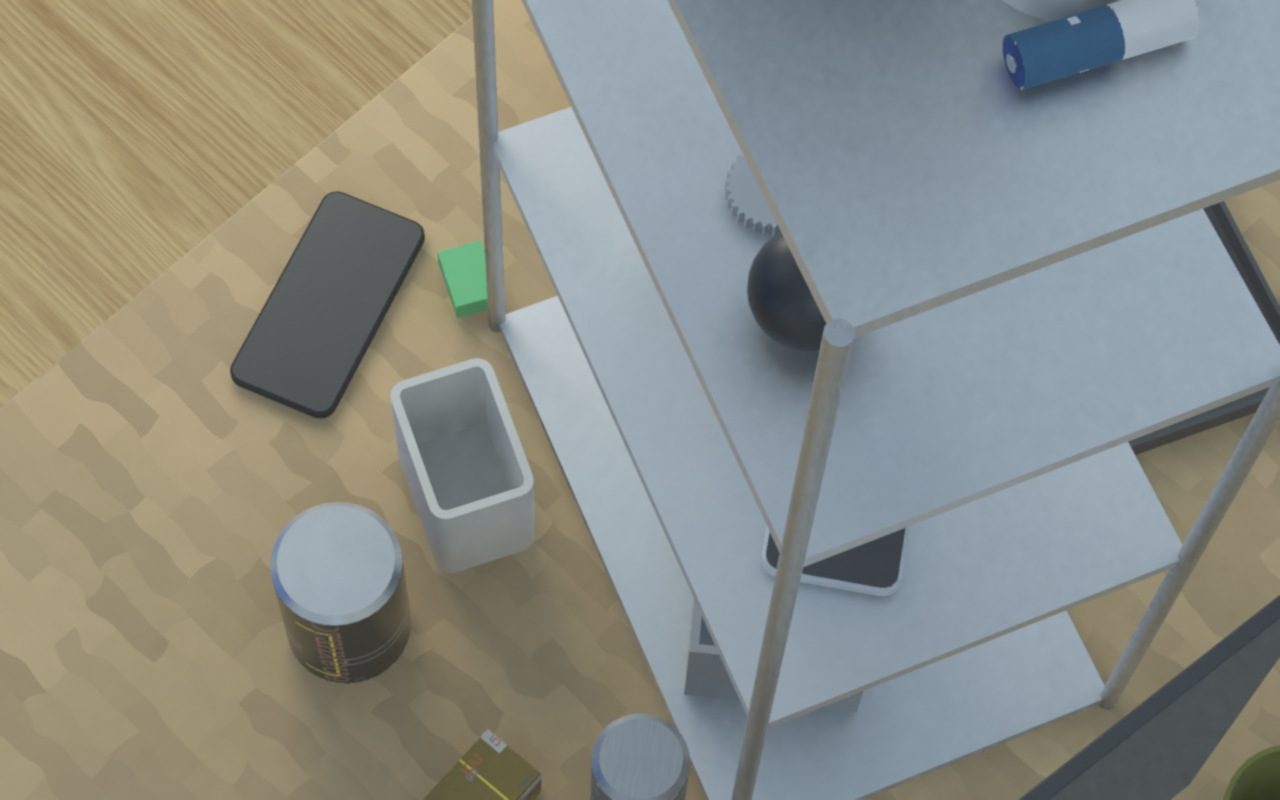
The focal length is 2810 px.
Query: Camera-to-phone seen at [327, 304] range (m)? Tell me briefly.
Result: 1.75 m or so.
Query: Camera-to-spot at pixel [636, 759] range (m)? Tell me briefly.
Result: 1.50 m or so.
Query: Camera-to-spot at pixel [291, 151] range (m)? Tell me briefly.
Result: 2.78 m or so.
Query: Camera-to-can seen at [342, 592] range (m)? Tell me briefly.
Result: 1.57 m or so.
